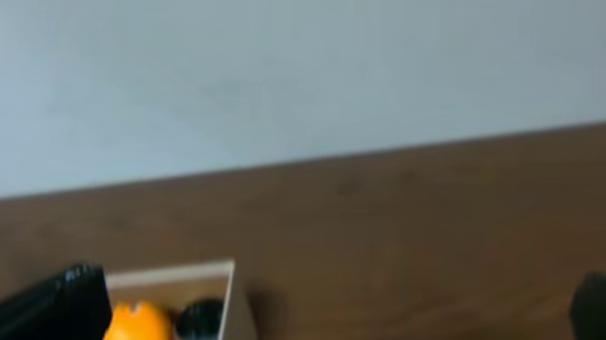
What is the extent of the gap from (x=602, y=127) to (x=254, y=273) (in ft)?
1.856

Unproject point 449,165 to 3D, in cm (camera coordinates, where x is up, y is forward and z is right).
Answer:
(0.7, 71.5, 21.5)

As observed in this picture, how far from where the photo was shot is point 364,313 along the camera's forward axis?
0.526 meters

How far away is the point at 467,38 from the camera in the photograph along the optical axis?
0.677m

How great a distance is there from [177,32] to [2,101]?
11.46 inches

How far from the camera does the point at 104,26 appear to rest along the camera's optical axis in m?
0.680

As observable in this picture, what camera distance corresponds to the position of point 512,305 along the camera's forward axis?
497 millimetres

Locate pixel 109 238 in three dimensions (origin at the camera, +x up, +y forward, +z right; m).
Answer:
(-0.093, 0.709, -0.266)

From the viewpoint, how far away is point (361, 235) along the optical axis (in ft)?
2.054

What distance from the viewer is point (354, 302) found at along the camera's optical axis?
541mm

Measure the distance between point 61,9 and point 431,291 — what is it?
59.3cm

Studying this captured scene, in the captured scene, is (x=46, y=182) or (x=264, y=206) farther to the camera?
(x=46, y=182)

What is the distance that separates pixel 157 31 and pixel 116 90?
116 millimetres

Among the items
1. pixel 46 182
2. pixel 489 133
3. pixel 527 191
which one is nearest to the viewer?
pixel 527 191

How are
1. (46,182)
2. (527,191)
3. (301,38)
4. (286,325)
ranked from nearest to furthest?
1. (286,325)
2. (527,191)
3. (301,38)
4. (46,182)

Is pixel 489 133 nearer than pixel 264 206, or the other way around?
pixel 264 206

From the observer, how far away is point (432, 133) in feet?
2.512

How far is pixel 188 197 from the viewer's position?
0.759 metres

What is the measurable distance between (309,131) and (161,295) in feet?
1.185

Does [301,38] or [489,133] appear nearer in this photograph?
[301,38]

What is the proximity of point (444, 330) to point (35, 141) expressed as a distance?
2.151 feet

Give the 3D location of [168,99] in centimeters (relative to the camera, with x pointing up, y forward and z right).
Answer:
(10.5, 74.0, -19.8)

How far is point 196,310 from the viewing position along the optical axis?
45.8 centimetres
